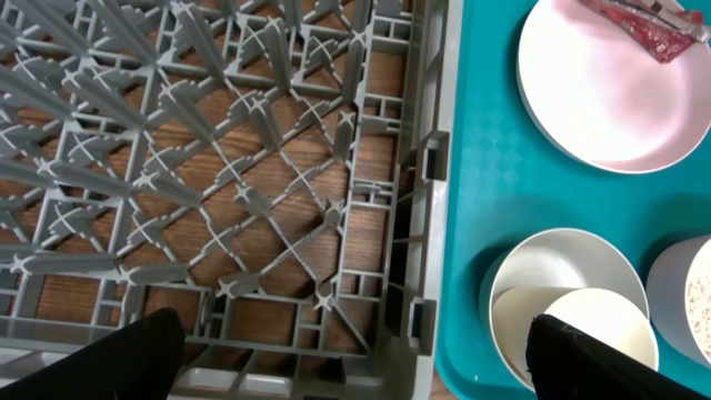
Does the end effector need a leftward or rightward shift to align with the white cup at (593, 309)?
right
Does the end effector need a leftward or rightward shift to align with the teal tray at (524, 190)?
right
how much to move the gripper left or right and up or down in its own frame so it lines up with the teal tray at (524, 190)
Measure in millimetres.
right 146 and down 57
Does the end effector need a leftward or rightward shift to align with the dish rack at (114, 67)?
left
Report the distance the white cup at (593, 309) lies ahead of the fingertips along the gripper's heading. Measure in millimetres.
90
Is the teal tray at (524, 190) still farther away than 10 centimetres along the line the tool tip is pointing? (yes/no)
yes
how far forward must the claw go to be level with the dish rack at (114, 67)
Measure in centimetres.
22.6
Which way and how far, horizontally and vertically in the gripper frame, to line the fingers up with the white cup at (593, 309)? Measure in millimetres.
right 140 and down 78
